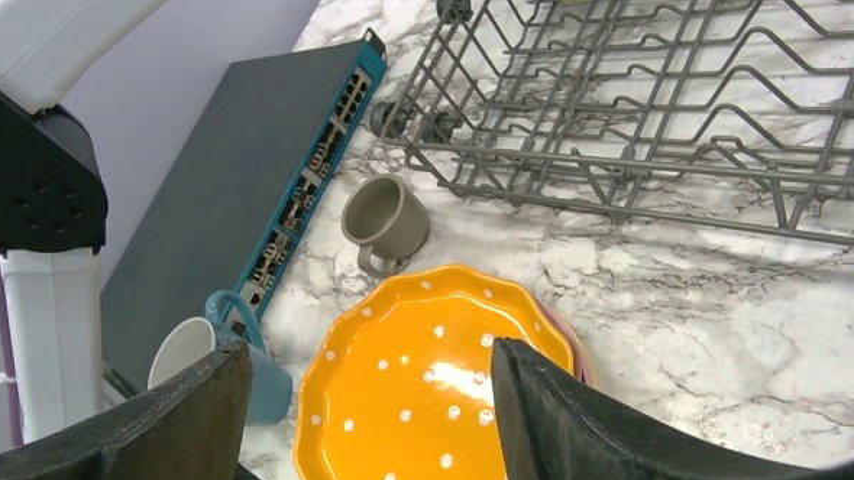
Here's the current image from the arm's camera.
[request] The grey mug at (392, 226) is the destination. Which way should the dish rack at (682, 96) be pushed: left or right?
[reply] left
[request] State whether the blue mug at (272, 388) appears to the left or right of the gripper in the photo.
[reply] left
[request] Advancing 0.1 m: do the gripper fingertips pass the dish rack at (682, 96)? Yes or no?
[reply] no
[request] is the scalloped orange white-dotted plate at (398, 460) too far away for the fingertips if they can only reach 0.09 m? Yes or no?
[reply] yes
